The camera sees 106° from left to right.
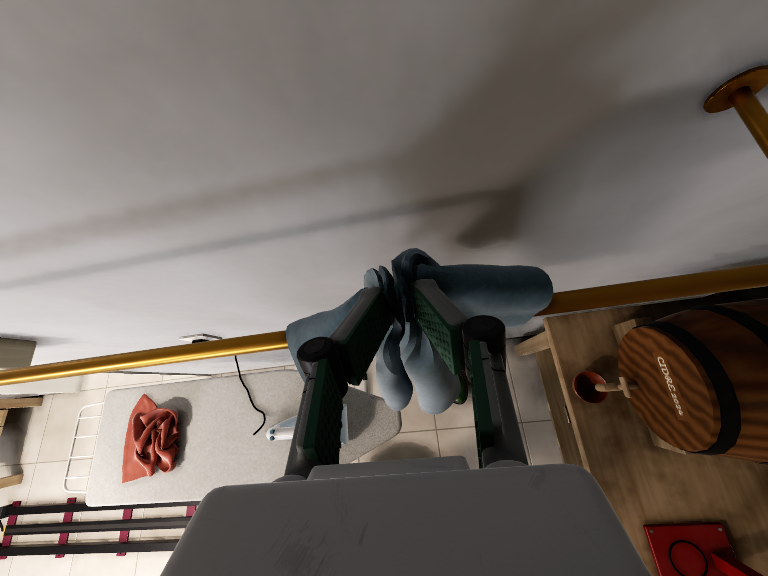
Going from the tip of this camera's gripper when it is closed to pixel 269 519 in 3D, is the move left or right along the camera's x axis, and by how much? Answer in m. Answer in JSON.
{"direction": "left", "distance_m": 0.030}

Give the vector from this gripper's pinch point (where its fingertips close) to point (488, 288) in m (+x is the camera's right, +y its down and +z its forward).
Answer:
(0.054, -0.012, 0.020)

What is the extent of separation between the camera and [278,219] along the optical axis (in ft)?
1.175

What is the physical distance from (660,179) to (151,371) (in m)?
2.078

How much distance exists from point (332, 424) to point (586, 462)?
1.180 meters

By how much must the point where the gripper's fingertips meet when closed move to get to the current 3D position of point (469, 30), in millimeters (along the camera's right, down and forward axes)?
(45, -175, 27)

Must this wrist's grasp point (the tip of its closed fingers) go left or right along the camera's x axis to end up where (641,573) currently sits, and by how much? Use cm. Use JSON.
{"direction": "right", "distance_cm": 2.5}

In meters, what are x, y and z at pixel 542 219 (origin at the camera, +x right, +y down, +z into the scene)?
(0.230, -0.099, 0.424)

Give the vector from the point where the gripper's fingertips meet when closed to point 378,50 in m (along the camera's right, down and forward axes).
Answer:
(-0.013, -0.167, 0.033)

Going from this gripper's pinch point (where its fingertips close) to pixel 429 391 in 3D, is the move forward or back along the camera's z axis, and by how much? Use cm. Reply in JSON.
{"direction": "forward", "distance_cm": 9.8}

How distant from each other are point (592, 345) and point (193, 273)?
1201 millimetres

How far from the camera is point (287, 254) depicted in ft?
1.469

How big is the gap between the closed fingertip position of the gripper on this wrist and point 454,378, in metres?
0.191

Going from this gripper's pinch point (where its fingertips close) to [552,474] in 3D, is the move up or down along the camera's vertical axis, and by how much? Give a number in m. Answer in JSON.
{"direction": "down", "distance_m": 0.020}

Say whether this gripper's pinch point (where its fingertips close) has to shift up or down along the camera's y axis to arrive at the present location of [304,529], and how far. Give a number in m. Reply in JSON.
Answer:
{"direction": "down", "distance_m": 0.029}

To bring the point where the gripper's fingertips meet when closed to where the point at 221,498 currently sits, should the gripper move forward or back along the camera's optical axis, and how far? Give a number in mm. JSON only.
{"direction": "back", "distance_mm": 99}

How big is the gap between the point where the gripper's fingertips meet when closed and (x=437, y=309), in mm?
32

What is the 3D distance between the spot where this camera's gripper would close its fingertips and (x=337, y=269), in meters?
0.378

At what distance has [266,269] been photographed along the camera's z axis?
0.491m

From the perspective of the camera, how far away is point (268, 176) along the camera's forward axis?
28.8 cm
